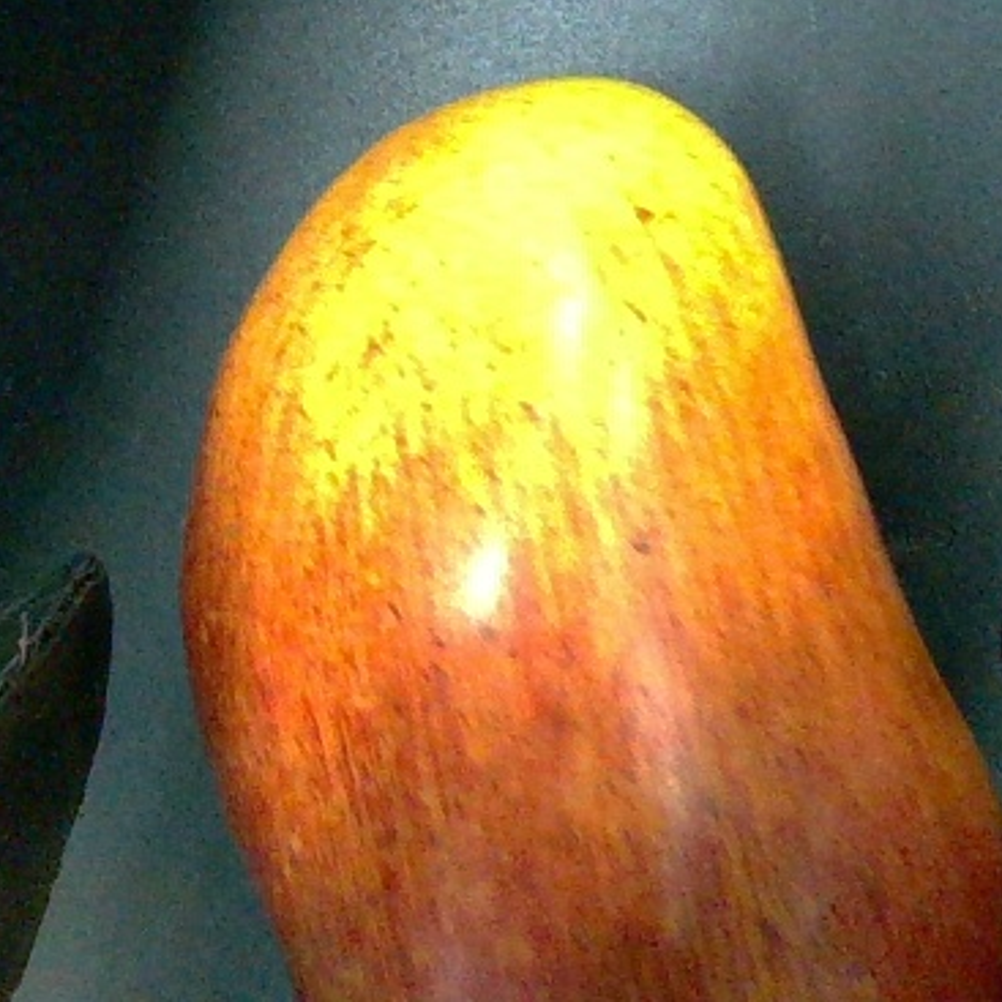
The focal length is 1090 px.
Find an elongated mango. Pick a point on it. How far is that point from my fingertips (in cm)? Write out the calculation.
Where the fingertips would meet: at (553, 604), depth ~ 10.0 cm
Elongated mango: at (552, 509), depth ~ 7.1 cm
Forward = object depth - fingertip depth = 7.1 - 10.0 = -2.9 cm
Right of the fingertips ~ -0.2 cm
Down from the fingertips ~ -1.3 cm
Distance = sqrt(forward**2 + right**2 + down**2) = sqrt((-2.9)**2 + (-0.2)**2 + (-1.3)**2) = 3.2 cm
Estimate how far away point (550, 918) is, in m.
0.068
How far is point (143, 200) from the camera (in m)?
0.131
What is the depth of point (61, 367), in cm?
13.5
